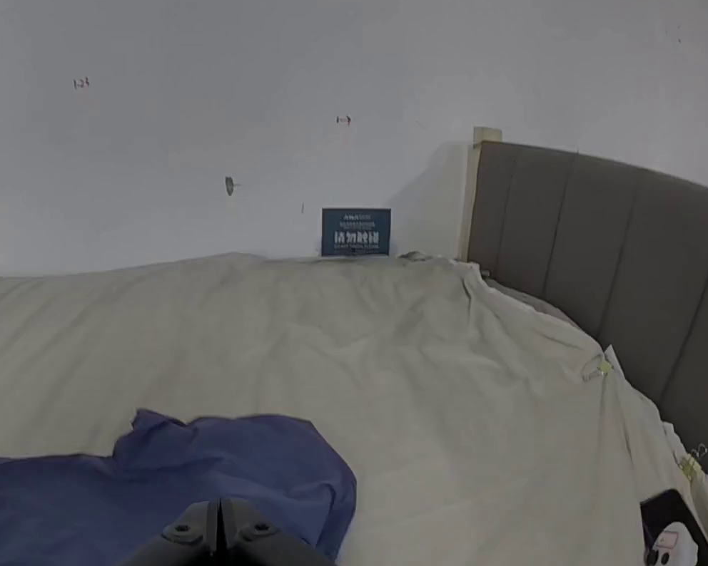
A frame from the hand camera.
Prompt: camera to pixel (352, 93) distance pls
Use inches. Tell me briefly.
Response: It's about 36.1 inches away.

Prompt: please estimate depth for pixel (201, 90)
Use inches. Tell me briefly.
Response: Somewhere near 32.3 inches.

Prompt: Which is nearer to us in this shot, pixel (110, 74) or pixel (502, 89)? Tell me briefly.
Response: The closer one is pixel (110, 74).

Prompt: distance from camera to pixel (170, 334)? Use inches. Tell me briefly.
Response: The depth is 21.8 inches.

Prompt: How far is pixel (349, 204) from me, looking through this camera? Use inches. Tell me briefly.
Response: Somewhere near 39.6 inches.

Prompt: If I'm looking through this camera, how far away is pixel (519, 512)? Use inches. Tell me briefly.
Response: Depth: 12.4 inches.

